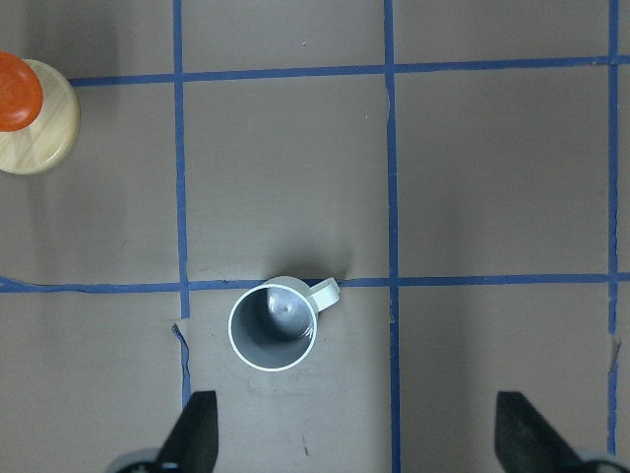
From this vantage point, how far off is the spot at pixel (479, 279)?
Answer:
Around 50.9 cm
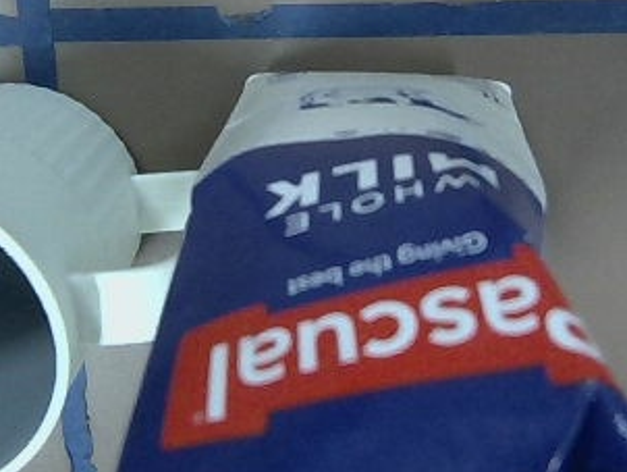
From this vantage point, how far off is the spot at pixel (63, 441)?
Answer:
Around 33.5 cm
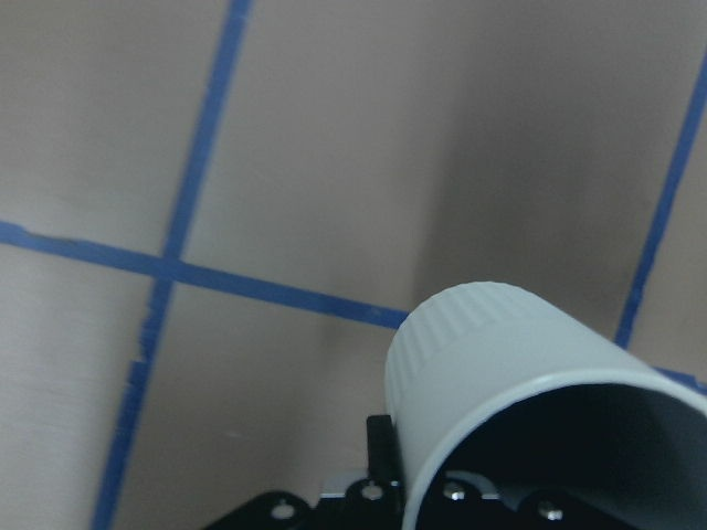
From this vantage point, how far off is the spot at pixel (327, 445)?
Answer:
Around 25.9 cm
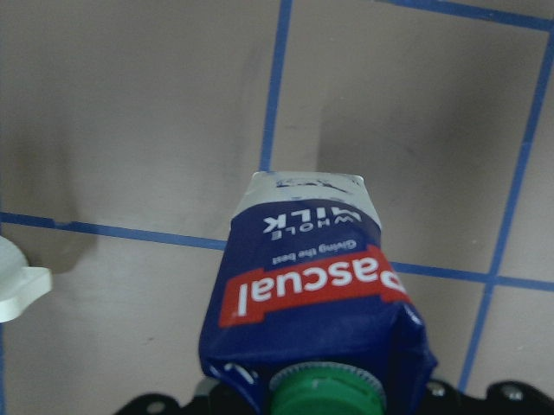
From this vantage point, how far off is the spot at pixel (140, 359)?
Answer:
Around 41.1 cm
